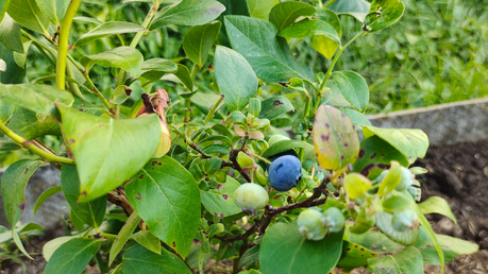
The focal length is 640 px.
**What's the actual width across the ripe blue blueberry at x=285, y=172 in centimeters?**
Width-wise, the ripe blue blueberry at x=285, y=172 comes in at 1.6 cm.

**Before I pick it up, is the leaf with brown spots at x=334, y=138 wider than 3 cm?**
no

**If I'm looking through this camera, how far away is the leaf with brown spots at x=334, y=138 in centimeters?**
The leaf with brown spots at x=334, y=138 sits 24.2 cm from the camera.

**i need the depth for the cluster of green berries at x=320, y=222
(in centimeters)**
The depth of the cluster of green berries at x=320, y=222 is 22.9 cm.

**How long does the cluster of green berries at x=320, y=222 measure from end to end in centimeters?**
At its longest, the cluster of green berries at x=320, y=222 measures roughly 1.6 cm.

